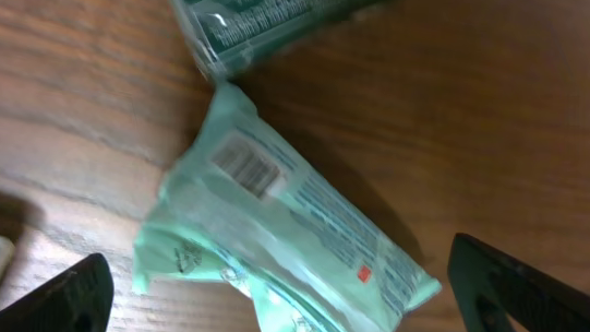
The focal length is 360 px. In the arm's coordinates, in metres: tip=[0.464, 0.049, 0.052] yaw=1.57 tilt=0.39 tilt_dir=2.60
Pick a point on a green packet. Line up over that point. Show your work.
Green packet: pixel (253, 225)
Where the gripper would land: (253, 242)
Gap right in the image: about 0.001 m
Gap up in the image: about 0.005 m
Image right, in the arm's axes = (cos(yaw), sin(yaw)) = (cos(1.57), sin(1.57)) = (0.001, 1.000)
Image up, in the arm's axes = (-sin(yaw), cos(yaw)) = (-1.000, 0.001)
Move = gap right * image right + gap up * image up = 0.001 * (0.001, 1.000) + 0.005 * (-1.000, 0.001) = (-0.005, 0.001) m
Goal = tip + move = (0.464, 0.049) + (-0.005, 0.001) = (0.459, 0.050) m
Distance to move = sqrt((-0.005)^2 + 0.001^2) = 0.005 m
Lined up already (within 0.02 m)? 0.005 < 0.02, so yes
